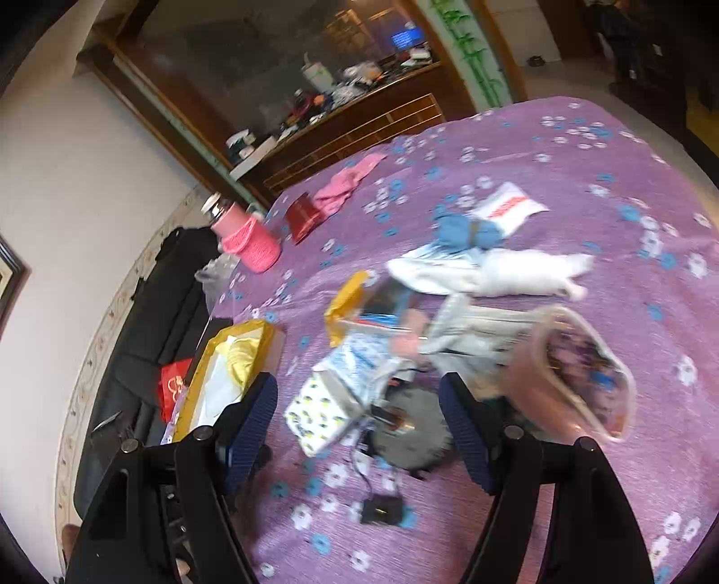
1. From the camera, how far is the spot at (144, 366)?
approximately 95.9 cm
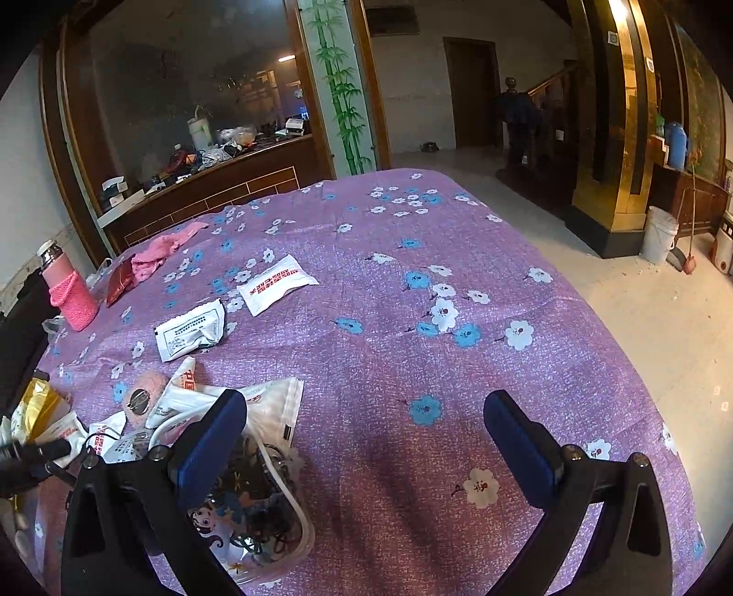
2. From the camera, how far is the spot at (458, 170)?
approximately 298.9 cm
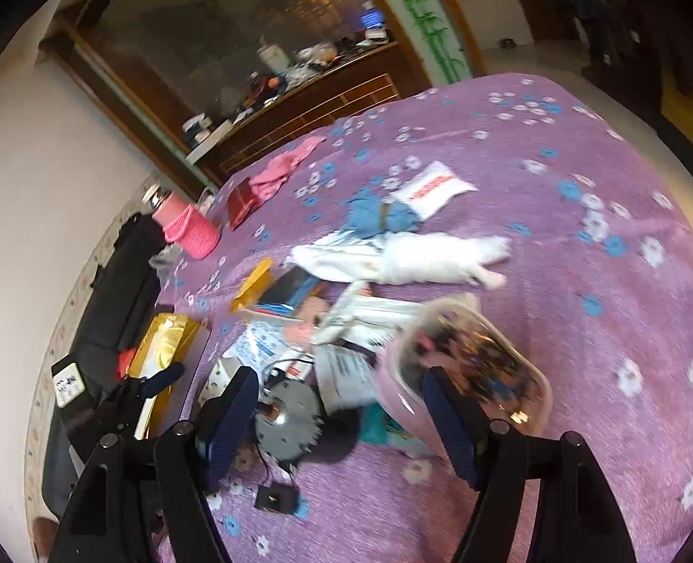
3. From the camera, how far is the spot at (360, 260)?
approximately 23.8 cm
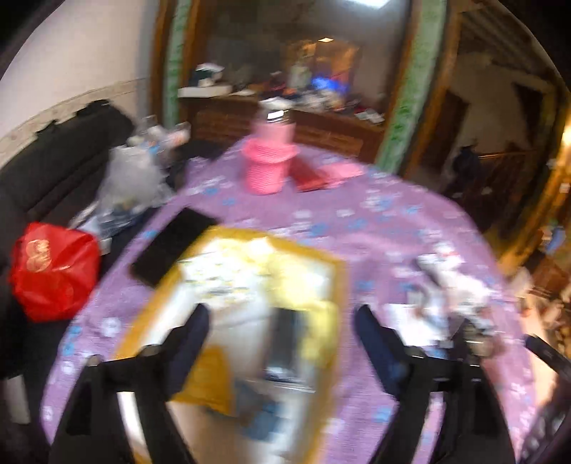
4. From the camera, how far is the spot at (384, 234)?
approximately 40.2 cm
